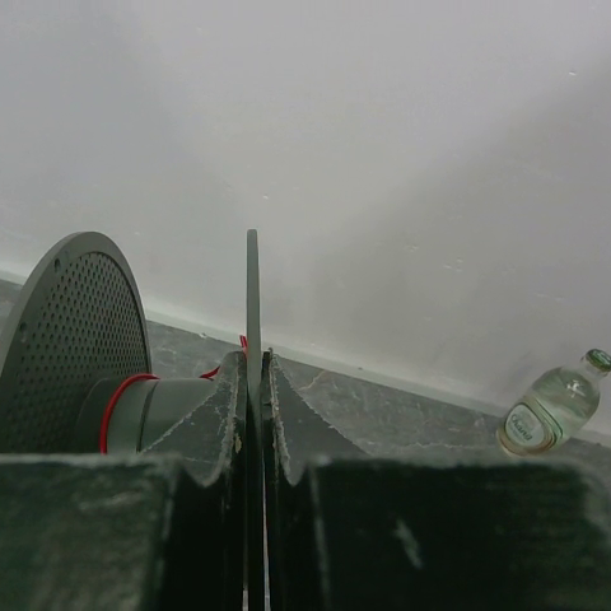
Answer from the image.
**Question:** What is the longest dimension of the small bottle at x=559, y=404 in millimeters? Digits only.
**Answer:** 161

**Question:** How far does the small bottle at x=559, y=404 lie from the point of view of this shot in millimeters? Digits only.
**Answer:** 542

